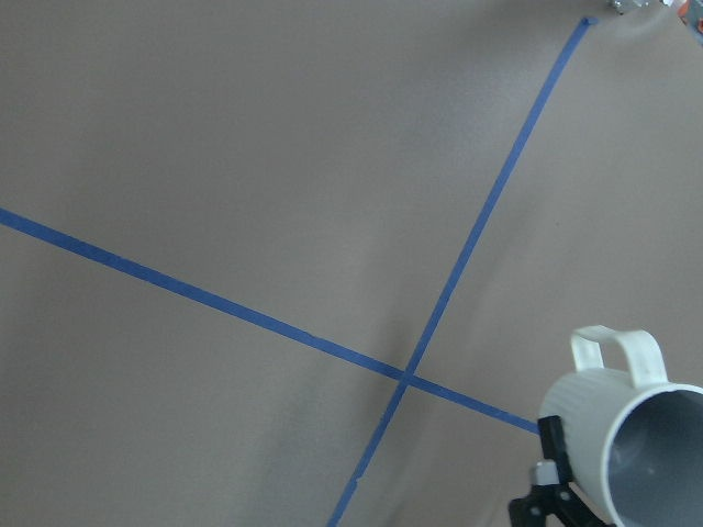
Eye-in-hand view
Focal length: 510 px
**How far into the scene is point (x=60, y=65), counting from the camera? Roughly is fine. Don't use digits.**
thirty-four centimetres

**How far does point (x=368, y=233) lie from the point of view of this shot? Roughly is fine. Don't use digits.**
forty-two centimetres

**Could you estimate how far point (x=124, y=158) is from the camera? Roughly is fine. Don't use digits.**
thirty-six centimetres

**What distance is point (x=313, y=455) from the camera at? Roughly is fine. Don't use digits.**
forty-four centimetres

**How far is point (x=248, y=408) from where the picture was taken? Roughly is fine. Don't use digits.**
forty-two centimetres

